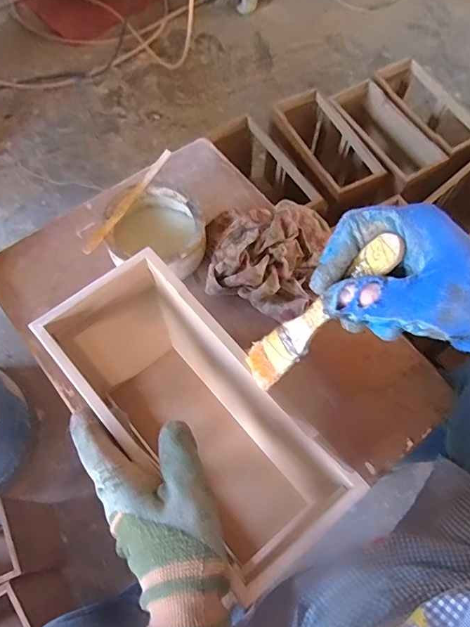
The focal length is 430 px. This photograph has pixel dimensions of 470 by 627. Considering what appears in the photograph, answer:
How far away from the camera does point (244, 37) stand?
5.009ft

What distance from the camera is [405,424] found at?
52.7cm

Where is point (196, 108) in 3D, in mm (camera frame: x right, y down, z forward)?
(-110, -571, 1370)

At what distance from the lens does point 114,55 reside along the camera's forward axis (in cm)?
148.3

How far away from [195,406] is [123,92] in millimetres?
1205

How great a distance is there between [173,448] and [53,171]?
1.172 m

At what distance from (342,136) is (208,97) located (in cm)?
50.0

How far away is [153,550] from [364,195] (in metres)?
0.951

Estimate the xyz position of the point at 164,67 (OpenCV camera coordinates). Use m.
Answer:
(-0.211, -0.719, 1.454)

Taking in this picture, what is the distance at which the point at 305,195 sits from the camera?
99.1cm

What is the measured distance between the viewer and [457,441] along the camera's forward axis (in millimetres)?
479

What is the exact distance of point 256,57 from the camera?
148.0 cm

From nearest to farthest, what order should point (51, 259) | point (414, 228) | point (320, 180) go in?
point (414, 228), point (51, 259), point (320, 180)

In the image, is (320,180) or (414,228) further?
(320,180)

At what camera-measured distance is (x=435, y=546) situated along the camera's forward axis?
441mm

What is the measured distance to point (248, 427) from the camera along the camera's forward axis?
51.7cm

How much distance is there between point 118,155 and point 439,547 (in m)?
1.245

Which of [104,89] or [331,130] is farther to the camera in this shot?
[104,89]

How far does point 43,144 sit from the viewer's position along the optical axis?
1.325 meters

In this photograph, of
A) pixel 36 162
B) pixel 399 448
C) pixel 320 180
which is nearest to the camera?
pixel 399 448

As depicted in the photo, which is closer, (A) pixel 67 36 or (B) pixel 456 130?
(B) pixel 456 130

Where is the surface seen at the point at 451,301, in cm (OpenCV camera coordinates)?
(13.1, -0.4, 26.2)

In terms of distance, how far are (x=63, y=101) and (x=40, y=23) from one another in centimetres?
32.1
